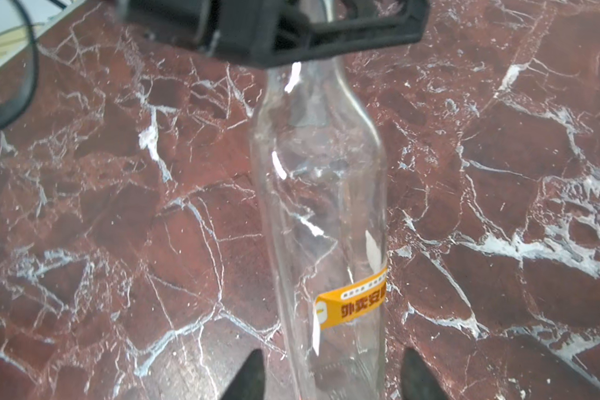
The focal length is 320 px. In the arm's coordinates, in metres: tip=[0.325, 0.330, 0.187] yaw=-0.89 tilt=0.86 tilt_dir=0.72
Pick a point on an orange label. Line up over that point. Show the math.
Orange label: pixel (346, 303)
Going straight down, the gripper lands at: (343, 341)
Offset right in the picture ≈ 0.004 m
Offset up in the picture ≈ 0.020 m
Picture right, in the arm's axes = (cos(yaw), sin(yaw)) = (cos(-0.89), sin(-0.89)) = (0.629, -0.777)
Picture up, in the arm's axes = (-sin(yaw), cos(yaw)) = (0.777, 0.629)
Move = offset right × picture right + offset up × picture up = 0.004 × (0.629, -0.777) + 0.020 × (0.777, 0.629) = (0.018, 0.009) m
Target = tip + move = (0.325, 0.330) + (0.018, 0.009) = (0.343, 0.339) m
Length of the move = √(0.018² + 0.009²) = 0.02012 m
Lined up already (within 0.02 m)? 0.02012 ≥ 0.02, so no
